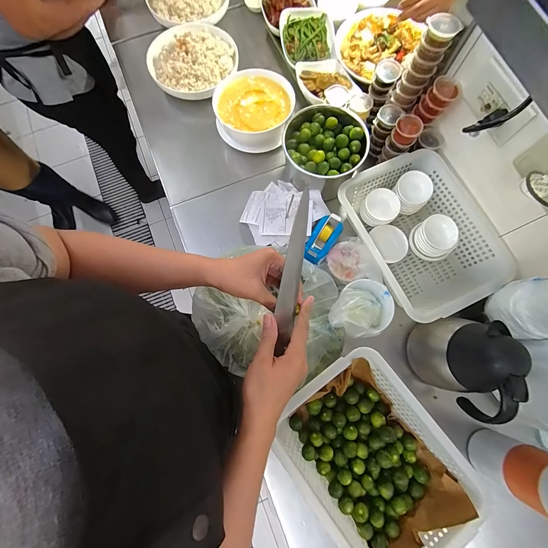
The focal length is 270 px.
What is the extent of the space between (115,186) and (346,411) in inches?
63.81

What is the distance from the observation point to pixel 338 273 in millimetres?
580

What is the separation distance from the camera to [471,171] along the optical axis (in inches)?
22.15

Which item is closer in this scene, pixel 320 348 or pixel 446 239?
pixel 320 348

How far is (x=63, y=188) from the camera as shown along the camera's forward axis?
1386 mm

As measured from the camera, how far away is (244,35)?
0.83 metres

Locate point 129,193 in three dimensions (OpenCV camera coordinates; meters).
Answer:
(-0.828, -0.460, 1.568)

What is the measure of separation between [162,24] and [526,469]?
1.30 metres

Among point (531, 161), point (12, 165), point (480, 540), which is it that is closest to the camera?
point (531, 161)

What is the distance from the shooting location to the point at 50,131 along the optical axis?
182.4 centimetres

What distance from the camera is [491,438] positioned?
51.4cm

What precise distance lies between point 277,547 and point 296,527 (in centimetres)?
105.1

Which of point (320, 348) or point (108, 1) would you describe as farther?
point (108, 1)

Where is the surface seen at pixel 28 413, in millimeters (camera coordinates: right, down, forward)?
(-149, 85, 167)

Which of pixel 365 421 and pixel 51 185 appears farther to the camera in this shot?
pixel 51 185

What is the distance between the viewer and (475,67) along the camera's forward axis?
1.577 feet

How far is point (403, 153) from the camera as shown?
1.879 feet

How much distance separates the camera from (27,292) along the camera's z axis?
0.20m

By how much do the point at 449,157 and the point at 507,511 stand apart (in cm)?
69.3

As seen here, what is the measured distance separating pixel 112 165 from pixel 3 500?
5.410 ft

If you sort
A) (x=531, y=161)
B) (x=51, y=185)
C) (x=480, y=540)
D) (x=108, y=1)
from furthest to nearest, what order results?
(x=51, y=185), (x=108, y=1), (x=480, y=540), (x=531, y=161)

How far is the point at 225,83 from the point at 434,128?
484 mm

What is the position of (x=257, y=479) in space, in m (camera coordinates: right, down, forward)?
(-0.019, 0.240, 0.320)
